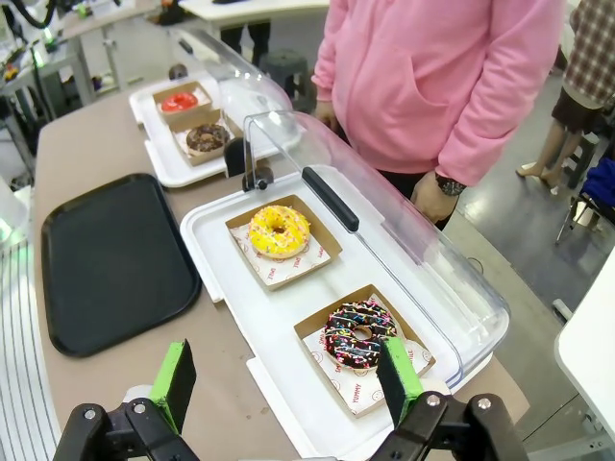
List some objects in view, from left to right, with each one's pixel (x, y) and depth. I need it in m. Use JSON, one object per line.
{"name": "black tray", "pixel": [117, 266], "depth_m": 0.515}
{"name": "brown cardboard box", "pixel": [159, 97], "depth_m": 0.826}
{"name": "white tray", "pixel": [172, 168], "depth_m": 0.659}
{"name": "red donut", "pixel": [178, 102], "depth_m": 0.790}
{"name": "brown cardboard box", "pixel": [190, 119], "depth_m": 0.746}
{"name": "chocolate sprinkle donut", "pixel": [207, 137], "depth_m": 0.691}
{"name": "clear plastic cover", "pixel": [218, 60], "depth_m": 0.599}
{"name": "yellow donut", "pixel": [275, 231], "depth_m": 0.533}
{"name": "gray plastic stool", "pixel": [287, 68], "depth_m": 2.382}
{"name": "white tray", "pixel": [310, 413], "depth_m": 0.388}
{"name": "brown cardboard box", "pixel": [315, 322], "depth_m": 0.449}
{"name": "brown cardboard box", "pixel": [319, 231], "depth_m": 0.549}
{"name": "chocolate sprinkle donut", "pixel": [342, 344], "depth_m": 0.412}
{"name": "black wristwatch", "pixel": [451, 187], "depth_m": 0.585}
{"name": "clear plastic cover", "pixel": [471, 319], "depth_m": 0.314}
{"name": "gray plastic stool", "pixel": [588, 144], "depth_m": 1.691}

